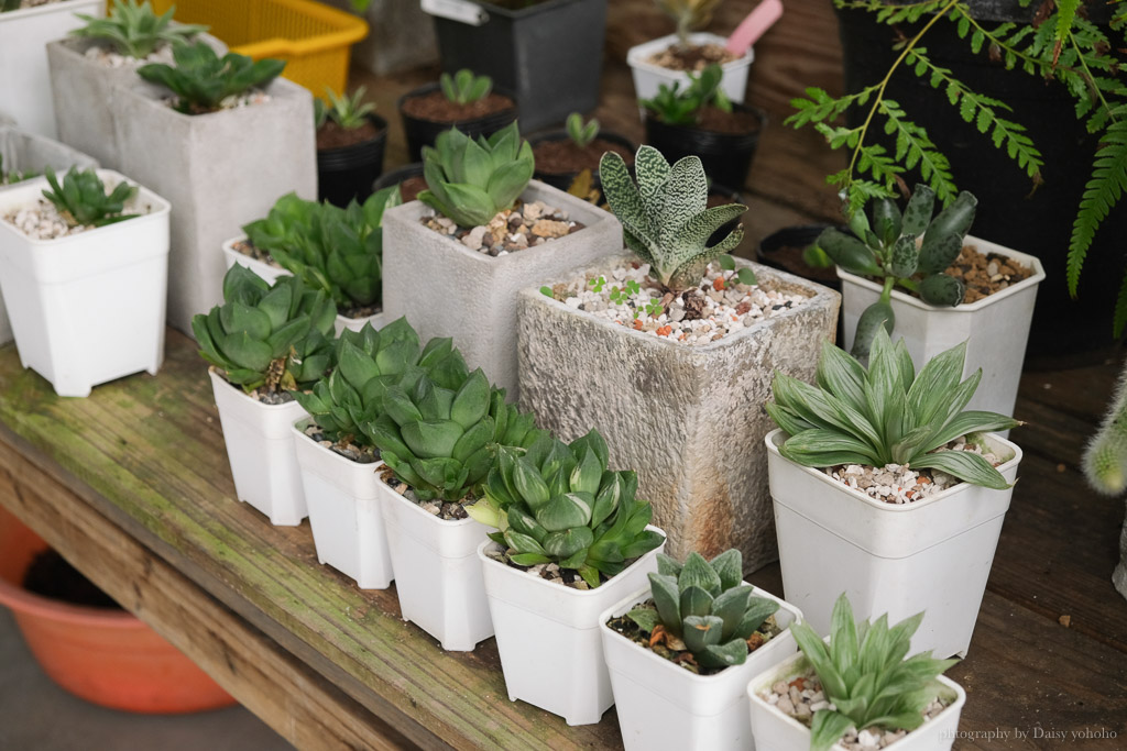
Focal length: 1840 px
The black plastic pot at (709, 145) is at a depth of 1178 mm.
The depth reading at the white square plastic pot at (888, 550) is 739 mm.
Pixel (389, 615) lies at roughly 822 mm from the camera.
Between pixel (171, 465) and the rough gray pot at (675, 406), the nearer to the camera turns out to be the rough gray pot at (675, 406).
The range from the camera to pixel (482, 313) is 848 mm.
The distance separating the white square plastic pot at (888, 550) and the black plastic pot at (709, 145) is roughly 491 mm.
